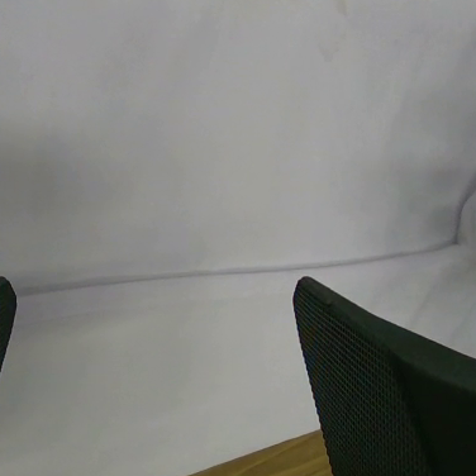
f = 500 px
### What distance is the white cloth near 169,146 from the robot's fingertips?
0.08 m

